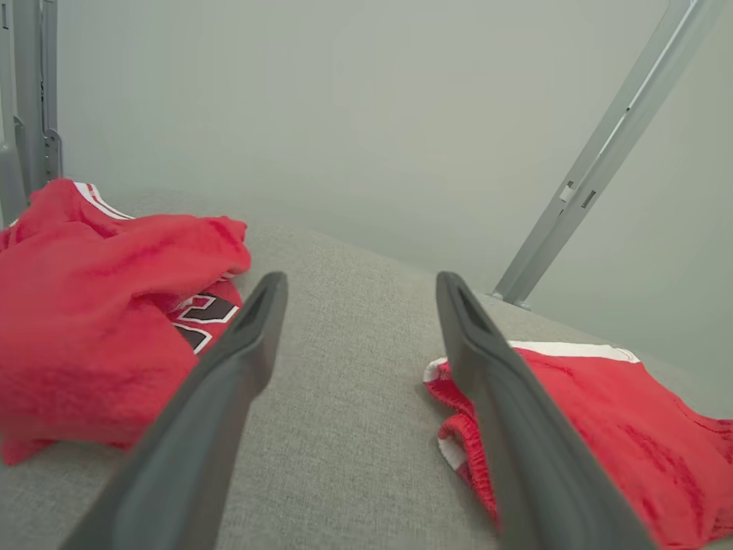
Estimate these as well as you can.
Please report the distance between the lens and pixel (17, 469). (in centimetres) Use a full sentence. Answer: The range from the camera to pixel (17, 469) is 16.2 centimetres.
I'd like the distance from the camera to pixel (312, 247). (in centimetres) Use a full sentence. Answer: Pixel (312, 247) lies at roughly 42.0 centimetres from the camera.
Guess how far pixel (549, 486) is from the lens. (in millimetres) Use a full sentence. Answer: The z-distance from the camera to pixel (549, 486) is 57 millimetres.
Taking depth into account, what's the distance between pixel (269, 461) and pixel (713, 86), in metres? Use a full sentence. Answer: The 3D distance between pixel (269, 461) and pixel (713, 86) comes to 0.849 metres.
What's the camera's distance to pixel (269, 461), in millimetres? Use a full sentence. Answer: Relative to the camera, pixel (269, 461) sits at a depth of 207 millimetres.
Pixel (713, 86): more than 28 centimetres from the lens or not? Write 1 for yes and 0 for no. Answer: 1
